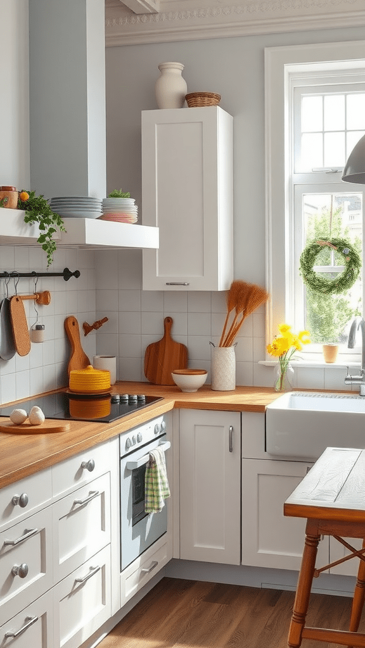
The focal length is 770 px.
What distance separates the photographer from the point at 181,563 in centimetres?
379

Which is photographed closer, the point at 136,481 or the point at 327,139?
the point at 136,481

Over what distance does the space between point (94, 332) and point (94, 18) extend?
1.68 meters

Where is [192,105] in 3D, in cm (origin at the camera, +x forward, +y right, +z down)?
(383, 5, -109)

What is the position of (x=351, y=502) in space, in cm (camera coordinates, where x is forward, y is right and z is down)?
(207, 45, 48)

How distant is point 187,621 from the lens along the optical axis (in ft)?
10.8

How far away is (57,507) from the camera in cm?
257

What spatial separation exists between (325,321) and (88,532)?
181cm

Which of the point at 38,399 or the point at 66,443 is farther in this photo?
the point at 38,399

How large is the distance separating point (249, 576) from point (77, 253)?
1861 mm

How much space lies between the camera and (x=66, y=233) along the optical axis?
9.60 feet

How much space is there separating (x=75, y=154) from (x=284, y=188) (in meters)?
1.18

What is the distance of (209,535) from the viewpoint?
11.8 feet

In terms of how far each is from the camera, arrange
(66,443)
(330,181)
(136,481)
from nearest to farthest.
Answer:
(66,443) < (136,481) < (330,181)

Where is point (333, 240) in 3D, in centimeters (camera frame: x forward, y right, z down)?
(399, 78, -43)

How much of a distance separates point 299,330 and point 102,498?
160 centimetres

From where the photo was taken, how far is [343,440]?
130 inches

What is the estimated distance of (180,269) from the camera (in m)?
3.87

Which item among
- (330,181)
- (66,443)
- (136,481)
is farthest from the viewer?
(330,181)

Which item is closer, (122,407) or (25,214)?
(25,214)

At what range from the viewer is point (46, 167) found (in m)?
3.24

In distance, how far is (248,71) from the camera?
3961mm

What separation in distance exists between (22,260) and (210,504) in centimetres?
143
